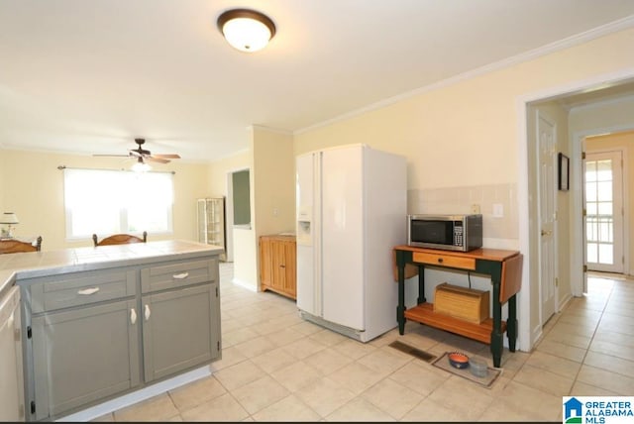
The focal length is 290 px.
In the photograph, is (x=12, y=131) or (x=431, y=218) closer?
(x=431, y=218)

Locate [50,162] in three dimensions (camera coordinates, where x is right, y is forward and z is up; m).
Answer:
(-5.02, 5.48, 0.92)

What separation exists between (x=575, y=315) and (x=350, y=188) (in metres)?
2.83

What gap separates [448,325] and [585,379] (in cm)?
88

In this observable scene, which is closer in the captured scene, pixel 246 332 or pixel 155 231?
pixel 246 332

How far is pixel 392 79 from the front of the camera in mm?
2820

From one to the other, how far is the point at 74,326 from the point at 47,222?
533cm

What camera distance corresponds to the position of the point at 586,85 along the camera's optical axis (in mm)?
2123

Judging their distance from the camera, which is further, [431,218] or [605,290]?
[605,290]

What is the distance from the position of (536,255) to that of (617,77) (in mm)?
1423

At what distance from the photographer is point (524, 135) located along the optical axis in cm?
239

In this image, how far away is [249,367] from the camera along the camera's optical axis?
2260 millimetres

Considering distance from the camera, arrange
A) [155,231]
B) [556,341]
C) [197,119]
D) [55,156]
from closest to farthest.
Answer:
[556,341], [197,119], [55,156], [155,231]

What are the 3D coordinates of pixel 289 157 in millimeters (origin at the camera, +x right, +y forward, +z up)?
(-435, 4656, 878)

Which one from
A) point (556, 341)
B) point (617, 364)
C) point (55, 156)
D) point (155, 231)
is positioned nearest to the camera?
point (617, 364)

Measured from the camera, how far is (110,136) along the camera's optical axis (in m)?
4.64

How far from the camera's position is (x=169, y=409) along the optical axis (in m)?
1.77

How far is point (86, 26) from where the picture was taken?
190 cm

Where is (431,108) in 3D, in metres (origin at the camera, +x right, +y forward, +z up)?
(1.17, 2.98, 1.06)

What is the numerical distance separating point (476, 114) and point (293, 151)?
2.74 m

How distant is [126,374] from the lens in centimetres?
178

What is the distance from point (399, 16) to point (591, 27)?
1.39 m

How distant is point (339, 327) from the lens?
2805mm
